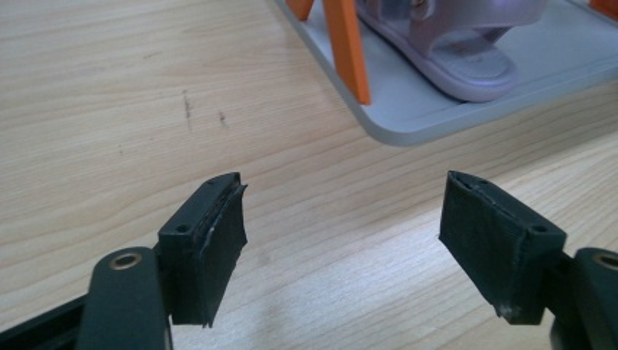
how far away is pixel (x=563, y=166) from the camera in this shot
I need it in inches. About 7.1 inches from the camera.
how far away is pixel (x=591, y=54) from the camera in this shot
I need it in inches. About 9.1 inches from the camera.
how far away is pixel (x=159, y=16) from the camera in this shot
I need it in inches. About 11.1 inches from the camera.
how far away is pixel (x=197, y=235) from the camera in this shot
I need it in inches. About 2.7 inches from the camera.
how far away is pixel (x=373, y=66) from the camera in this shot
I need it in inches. About 8.8 inches from the camera.
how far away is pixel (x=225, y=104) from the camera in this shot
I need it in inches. About 8.4 inches from the camera.
